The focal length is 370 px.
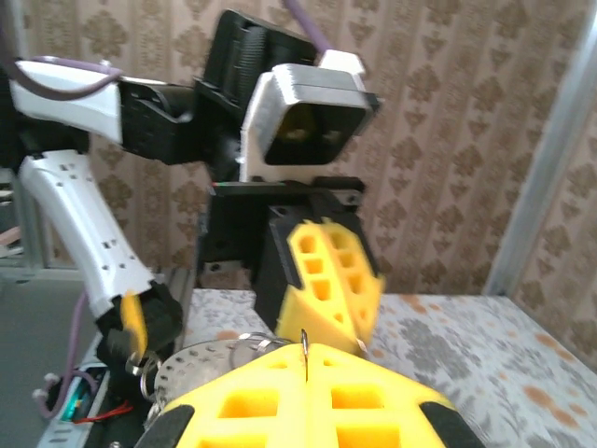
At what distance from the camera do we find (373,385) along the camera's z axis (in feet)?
0.233

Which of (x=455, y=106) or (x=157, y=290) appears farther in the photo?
(x=455, y=106)

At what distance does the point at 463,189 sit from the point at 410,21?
361 millimetres

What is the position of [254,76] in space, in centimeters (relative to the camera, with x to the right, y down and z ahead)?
(-2.9, -9.1, 22.4)

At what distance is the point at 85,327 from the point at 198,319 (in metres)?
0.173

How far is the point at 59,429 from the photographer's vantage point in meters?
0.412

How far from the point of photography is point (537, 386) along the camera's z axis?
582mm

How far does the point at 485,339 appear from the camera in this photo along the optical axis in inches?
26.73

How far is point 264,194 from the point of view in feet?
0.609

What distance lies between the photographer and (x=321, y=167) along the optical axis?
21.3 centimetres

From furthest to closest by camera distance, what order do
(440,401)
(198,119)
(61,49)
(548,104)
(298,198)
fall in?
(548,104), (61,49), (198,119), (298,198), (440,401)

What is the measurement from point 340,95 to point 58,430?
0.486m

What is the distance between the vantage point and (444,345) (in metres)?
0.648

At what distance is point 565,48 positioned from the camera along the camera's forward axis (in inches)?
27.83

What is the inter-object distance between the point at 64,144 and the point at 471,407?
2.096 feet

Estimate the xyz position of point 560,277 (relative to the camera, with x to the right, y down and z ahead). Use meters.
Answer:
(0.547, 0.114, 0.761)

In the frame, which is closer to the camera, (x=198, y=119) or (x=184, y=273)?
(x=198, y=119)
